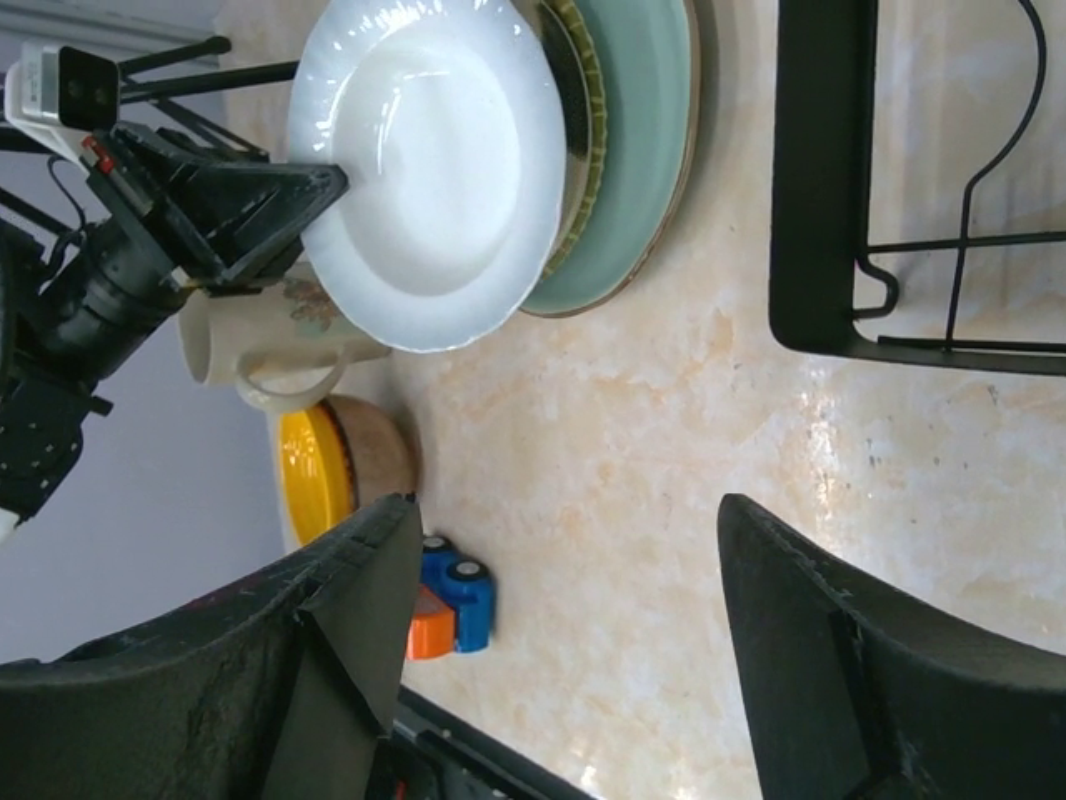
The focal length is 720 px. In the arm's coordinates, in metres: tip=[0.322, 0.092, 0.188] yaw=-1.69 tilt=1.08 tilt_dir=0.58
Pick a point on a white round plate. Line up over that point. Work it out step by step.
White round plate: at (423, 107)
Spot straight below the gripper: (936, 424)
Gap right in the picture ≈ -0.222 m
Gap up in the picture ≈ 0.141 m
Picture right, in the arm's axes = (cos(yaw), sin(yaw)) = (cos(-1.69), sin(-1.69)) = (-0.119, -0.993)
Picture up, in the arm's axes = (-sin(yaw), cos(yaw)) = (0.993, -0.119)
Move = gap right × picture right + gap up × picture up = -0.222 × (-0.119, -0.993) + 0.141 × (0.993, -0.119) = (0.166, 0.204) m
Goal = tip + move = (0.322, 0.092) + (0.166, 0.204) = (0.488, 0.296) m
Distance to move = √(0.166² + 0.204²) = 0.263 m
Already lined up (within 0.02 m)? 0.263 ≥ 0.02, so no
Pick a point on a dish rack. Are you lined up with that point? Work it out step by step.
Dish rack: at (825, 250)
Spot straight below the gripper: (936, 424)
Gap right in the picture ≈ -0.018 m
Gap up in the picture ≈ 0.060 m
Picture right, in the arm's axes = (cos(yaw), sin(yaw)) = (cos(-1.69), sin(-1.69)) = (-0.119, -0.993)
Picture up, in the arm's axes = (-sin(yaw), cos(yaw)) = (0.993, -0.119)
Move = gap right × picture right + gap up × picture up = -0.018 × (-0.119, -0.993) + 0.060 × (0.993, -0.119) = (0.062, 0.011) m
Goal = tip + move = (0.322, 0.092) + (0.062, 0.011) = (0.384, 0.103) m
Distance to move = √(0.062² + 0.011²) = 0.063 m
Lined up (within 0.02 m)? 0.063 ≥ 0.02, so no
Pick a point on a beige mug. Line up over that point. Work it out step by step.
Beige mug: at (275, 334)
Spot straight below the gripper: (936, 424)
Gap right in the picture ≈ -0.410 m
Gap up in the picture ≈ 0.023 m
Picture right, in the arm's axes = (cos(yaw), sin(yaw)) = (cos(-1.69), sin(-1.69)) = (-0.119, -0.993)
Picture up, in the arm's axes = (-sin(yaw), cos(yaw)) = (0.993, -0.119)
Move = gap right × picture right + gap up × picture up = -0.410 × (-0.119, -0.993) + 0.023 × (0.993, -0.119) = (0.072, 0.404) m
Goal = tip + move = (0.322, 0.092) + (0.072, 0.404) = (0.394, 0.496) m
Distance to move = √(0.072² + 0.404²) = 0.410 m
Already lined up (within 0.02 m)? 0.410 ≥ 0.02, so no
